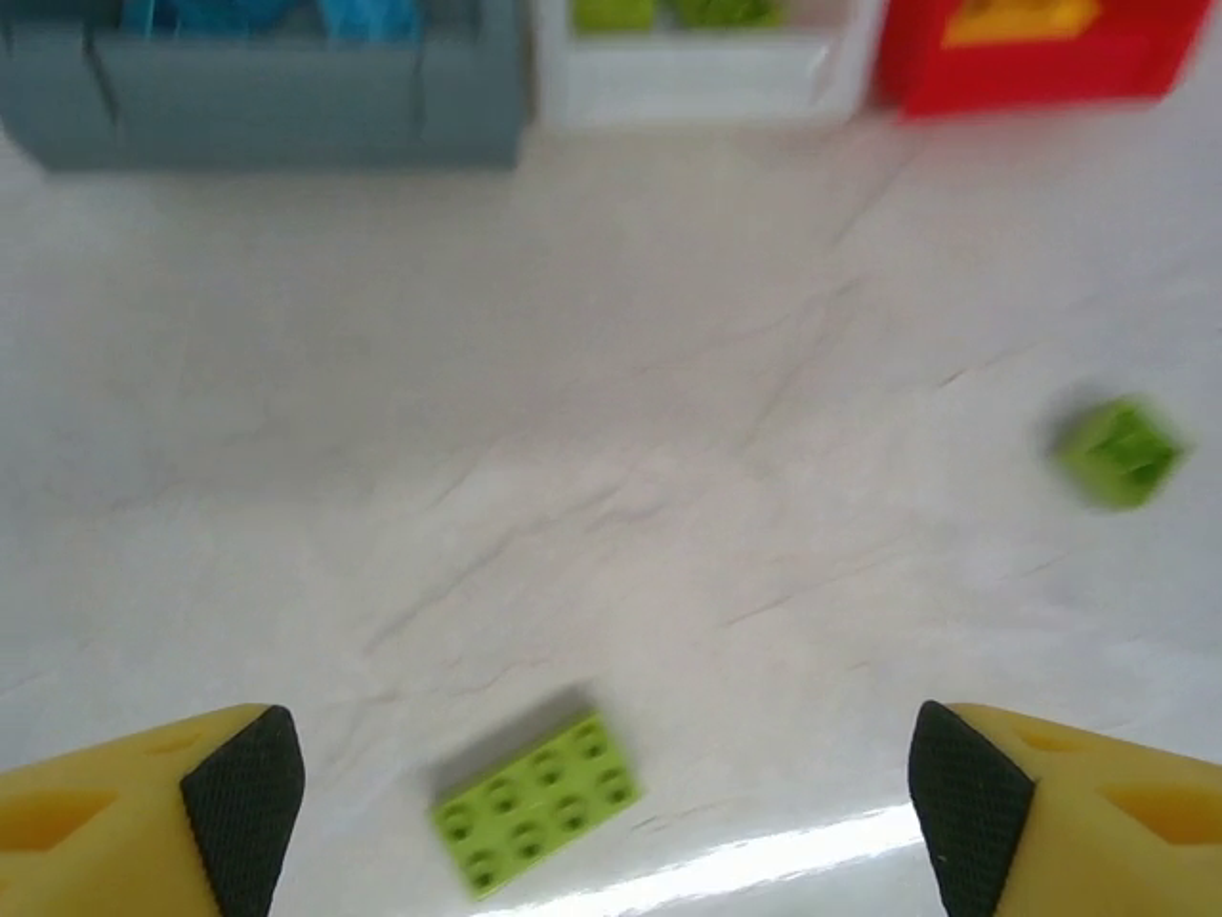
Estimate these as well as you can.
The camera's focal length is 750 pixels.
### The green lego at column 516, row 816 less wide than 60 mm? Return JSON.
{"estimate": true}

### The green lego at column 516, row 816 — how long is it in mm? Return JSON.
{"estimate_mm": 62}

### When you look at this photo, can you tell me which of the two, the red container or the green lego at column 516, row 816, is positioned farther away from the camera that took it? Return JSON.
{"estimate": "red container"}

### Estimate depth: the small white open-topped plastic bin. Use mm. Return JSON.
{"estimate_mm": 269}

